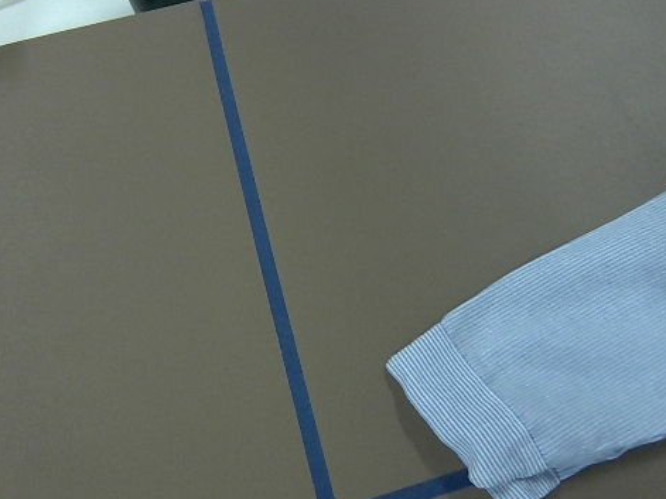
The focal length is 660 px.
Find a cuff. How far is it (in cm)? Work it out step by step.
Pixel: (499, 454)
Edges: (447, 443), (501, 401)
Span in the image = sqrt((501 - 447)^2 + (443 - 401)^2) = 68 px
Real span ≈ 4.0 cm
Depth = focal length * real span / span in the image = 660 * 4.0 / 68 = 38.8 cm
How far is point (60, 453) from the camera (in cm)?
39.3
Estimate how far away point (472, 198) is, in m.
0.458
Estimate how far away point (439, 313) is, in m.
0.426
